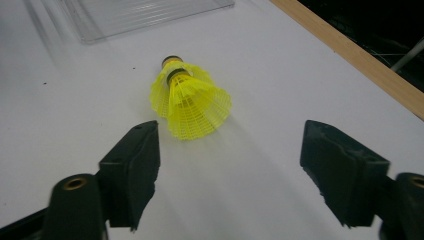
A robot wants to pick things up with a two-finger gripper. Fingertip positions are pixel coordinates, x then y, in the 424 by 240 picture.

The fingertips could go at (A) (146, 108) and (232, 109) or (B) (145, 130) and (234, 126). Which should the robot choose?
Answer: A

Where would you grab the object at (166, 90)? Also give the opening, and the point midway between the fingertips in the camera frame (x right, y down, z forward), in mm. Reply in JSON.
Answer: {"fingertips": [[147, 119], [215, 83]], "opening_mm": 89, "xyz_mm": [-29, -21, 232]}

